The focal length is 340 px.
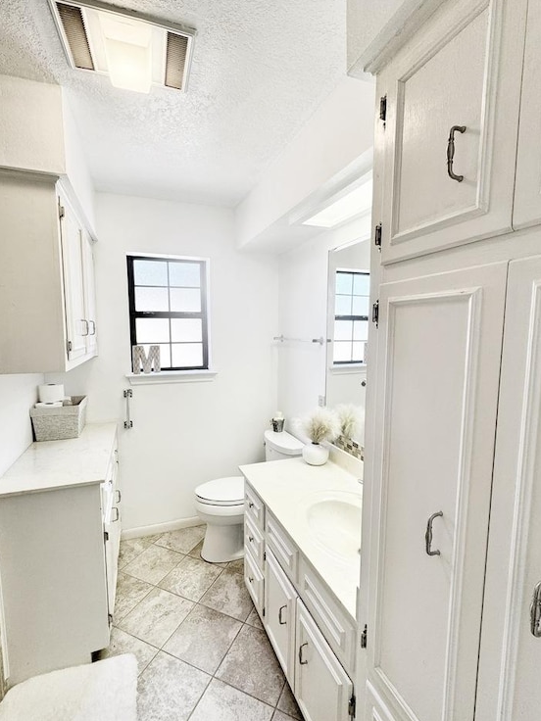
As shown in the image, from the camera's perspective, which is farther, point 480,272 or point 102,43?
point 102,43

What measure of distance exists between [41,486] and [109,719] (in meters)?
1.00

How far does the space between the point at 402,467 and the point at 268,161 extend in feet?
6.19

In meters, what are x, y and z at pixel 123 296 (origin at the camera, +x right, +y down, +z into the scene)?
(-1.10, -0.48, 2.55)

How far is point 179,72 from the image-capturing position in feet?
4.37

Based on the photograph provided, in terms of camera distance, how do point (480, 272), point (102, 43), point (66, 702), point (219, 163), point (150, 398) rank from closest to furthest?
1. point (480, 272)
2. point (102, 43)
3. point (66, 702)
4. point (219, 163)
5. point (150, 398)

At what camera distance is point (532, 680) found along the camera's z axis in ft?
1.76

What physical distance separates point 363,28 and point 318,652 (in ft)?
6.10

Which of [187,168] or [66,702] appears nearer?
[66,702]

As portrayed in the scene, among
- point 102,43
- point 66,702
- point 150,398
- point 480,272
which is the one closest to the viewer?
point 480,272

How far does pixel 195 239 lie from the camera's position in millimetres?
2693

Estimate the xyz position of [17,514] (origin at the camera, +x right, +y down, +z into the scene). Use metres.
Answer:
(-1.12, 0.68, 1.48)

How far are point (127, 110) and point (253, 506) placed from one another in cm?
203

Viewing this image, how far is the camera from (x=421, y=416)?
0.74 m

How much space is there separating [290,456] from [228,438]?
0.66 metres

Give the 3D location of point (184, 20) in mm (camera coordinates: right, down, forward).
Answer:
(-277, -1095, 1113)

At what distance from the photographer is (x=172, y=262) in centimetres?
276

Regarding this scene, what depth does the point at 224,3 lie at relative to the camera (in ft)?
3.48

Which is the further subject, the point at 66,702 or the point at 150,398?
the point at 150,398

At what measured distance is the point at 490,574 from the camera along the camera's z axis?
597 millimetres

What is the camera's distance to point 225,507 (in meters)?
2.26

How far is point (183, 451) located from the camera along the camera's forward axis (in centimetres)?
279

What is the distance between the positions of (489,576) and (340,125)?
5.04 feet
